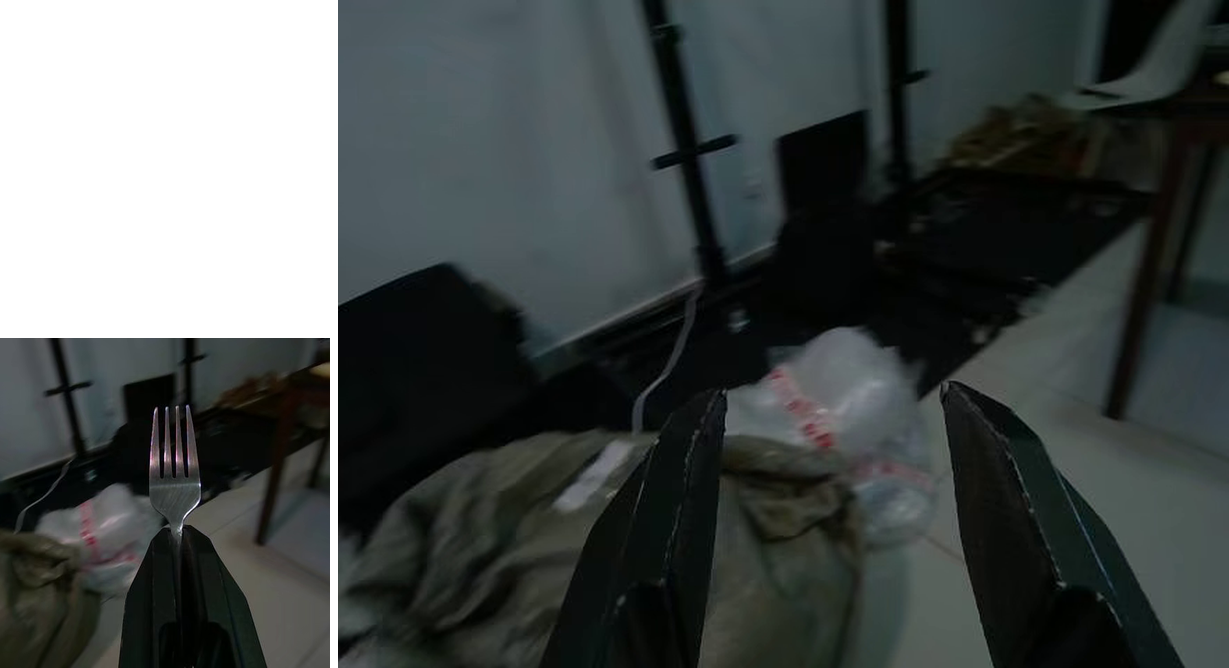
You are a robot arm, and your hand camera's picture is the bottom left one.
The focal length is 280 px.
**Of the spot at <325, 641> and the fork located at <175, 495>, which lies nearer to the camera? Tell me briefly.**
The fork located at <175, 495>, by the look of it.

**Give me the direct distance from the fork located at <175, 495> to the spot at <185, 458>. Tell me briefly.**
Best guess: 2.0 centimeters.

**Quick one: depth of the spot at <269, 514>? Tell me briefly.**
114.4 centimeters.

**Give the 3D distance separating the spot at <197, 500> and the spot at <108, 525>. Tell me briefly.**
The distance is about 92.1 centimeters.

